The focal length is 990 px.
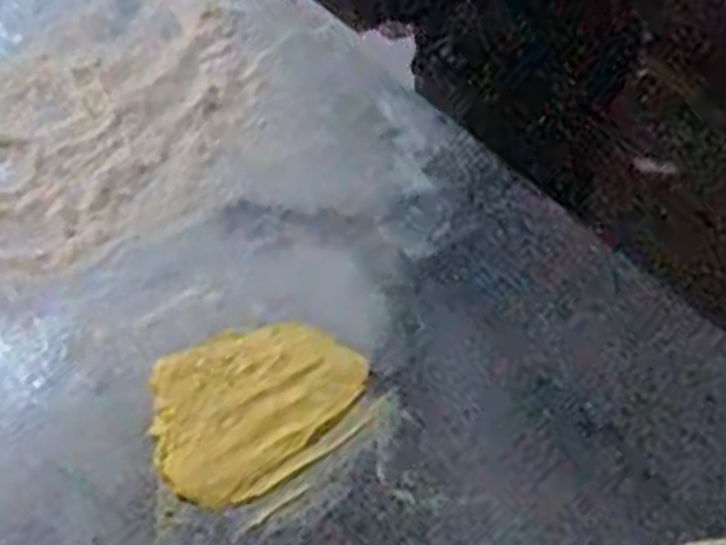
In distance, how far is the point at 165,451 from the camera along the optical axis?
56.5cm

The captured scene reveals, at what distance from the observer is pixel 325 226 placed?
0.693 meters

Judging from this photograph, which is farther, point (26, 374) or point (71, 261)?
point (71, 261)

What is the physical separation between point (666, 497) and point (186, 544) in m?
0.289

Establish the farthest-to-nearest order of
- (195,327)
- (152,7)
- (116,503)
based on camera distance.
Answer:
(152,7) > (195,327) > (116,503)

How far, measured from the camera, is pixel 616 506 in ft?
1.958

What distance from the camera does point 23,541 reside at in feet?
1.713

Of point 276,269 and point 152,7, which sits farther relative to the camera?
point 152,7

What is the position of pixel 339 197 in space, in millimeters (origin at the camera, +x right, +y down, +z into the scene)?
(-18, -54, 712)

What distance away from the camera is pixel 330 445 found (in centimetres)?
58.9

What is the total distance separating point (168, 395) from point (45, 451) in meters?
0.078

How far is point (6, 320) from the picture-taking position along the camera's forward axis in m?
0.615

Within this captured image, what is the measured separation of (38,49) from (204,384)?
348 mm

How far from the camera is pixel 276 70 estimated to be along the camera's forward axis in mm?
812

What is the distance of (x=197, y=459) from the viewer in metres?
0.567

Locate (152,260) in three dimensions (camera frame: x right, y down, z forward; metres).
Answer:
(-0.141, -0.008, 0.652)

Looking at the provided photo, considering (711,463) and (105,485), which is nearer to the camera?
(105,485)

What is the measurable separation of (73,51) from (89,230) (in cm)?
19.2

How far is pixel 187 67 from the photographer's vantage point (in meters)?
0.789

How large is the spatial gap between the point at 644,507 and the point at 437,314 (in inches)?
6.94

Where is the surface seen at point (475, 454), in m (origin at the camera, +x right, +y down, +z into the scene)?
(0.068, 0.110, 0.603)

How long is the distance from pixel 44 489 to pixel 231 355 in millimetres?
139

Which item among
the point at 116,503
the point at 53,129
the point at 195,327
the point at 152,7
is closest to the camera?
the point at 116,503
